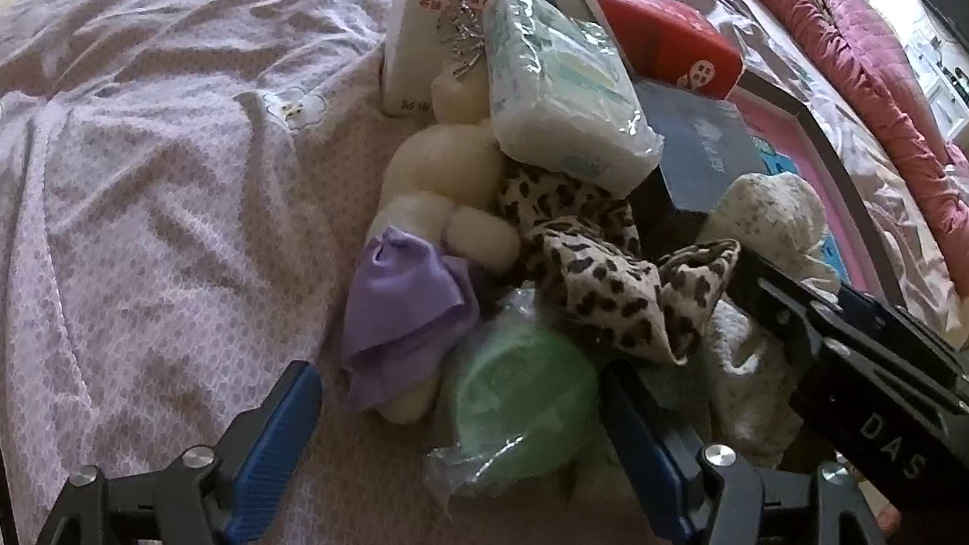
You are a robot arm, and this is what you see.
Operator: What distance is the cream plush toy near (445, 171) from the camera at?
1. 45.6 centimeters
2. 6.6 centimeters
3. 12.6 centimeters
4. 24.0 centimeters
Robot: 3
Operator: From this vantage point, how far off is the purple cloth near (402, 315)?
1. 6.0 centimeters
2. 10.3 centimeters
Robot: 2
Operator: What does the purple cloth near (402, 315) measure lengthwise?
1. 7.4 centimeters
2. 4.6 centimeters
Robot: 2
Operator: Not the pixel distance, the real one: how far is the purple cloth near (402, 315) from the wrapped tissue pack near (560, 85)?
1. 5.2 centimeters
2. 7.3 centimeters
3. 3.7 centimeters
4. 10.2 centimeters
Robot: 2
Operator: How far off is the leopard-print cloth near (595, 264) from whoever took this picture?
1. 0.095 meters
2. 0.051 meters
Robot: 1
